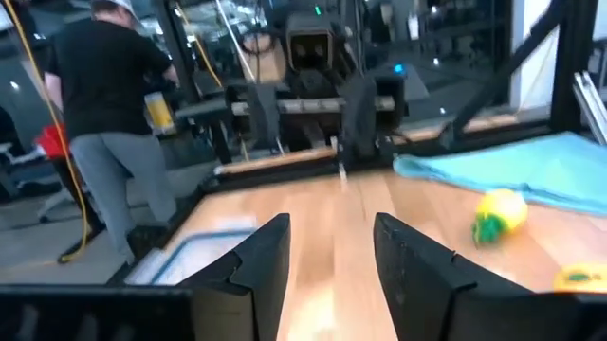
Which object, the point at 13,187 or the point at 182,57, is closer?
the point at 182,57

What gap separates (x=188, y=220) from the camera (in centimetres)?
58.6

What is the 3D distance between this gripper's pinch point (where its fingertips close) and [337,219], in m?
0.376

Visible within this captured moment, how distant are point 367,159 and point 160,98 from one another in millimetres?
1790

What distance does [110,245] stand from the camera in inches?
91.95

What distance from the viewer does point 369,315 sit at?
1.006 feet

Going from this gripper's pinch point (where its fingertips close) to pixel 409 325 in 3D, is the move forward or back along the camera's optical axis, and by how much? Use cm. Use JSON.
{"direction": "back", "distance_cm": 3.2}

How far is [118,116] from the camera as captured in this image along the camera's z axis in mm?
1471

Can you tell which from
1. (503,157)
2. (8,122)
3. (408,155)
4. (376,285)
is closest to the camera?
(376,285)

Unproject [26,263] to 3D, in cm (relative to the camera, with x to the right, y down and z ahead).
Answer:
(-218.8, 70.5, 237.3)

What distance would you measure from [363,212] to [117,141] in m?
1.455

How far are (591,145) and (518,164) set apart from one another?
0.120m

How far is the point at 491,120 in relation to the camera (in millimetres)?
666

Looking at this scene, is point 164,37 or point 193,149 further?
point 193,149

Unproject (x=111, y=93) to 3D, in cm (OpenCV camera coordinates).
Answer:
(-92.0, -37.9, 143.6)

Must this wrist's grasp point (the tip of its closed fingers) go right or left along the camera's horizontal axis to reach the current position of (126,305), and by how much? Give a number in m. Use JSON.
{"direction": "left", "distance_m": 0.031}

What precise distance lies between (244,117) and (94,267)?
237.3 cm

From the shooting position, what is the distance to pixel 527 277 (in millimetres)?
305

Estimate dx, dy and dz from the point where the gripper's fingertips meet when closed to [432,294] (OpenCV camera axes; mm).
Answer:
(17, 7, -43)

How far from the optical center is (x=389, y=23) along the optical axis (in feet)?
10.604

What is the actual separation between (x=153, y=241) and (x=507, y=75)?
2.183 feet

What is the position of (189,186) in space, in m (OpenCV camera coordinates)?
(-1.193, 0.128, 3.121)

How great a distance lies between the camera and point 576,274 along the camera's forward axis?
9.62 inches

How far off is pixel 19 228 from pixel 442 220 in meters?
4.123

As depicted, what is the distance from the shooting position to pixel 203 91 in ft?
3.546

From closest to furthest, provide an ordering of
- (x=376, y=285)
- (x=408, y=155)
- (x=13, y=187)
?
(x=376, y=285) < (x=408, y=155) < (x=13, y=187)

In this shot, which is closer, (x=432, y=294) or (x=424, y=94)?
(x=432, y=294)
